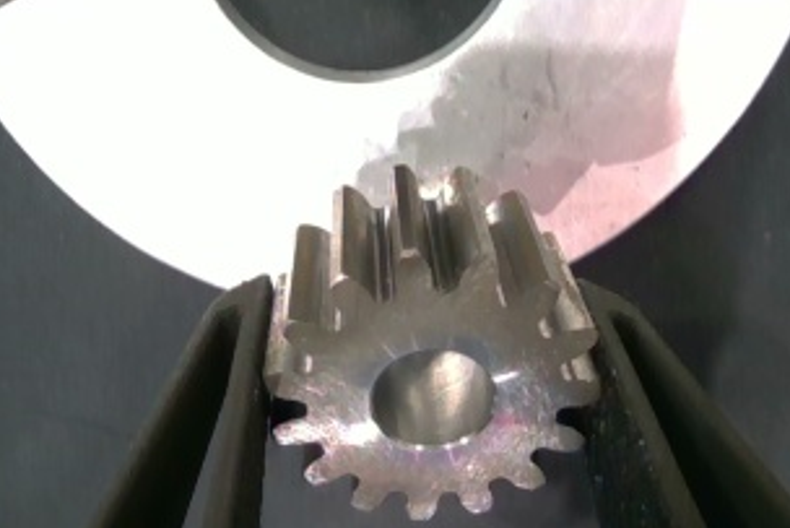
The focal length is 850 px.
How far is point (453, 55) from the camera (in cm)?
13.7
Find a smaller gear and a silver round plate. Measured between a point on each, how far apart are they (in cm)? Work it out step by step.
Smaller gear: pixel (424, 375), depth ~ 11.1 cm
Silver round plate: pixel (635, 115), depth ~ 14.0 cm
Offset across the image ~ 5.6 cm
Depth offset = 14.0 - 11.1 = 2.9 cm
Straight-line distance = sqrt(offset across the image**2 + depth offset**2) = sqrt(5.6**2 + 2.9**2) = 6.3 cm
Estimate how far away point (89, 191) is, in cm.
15.2
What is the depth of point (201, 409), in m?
0.10
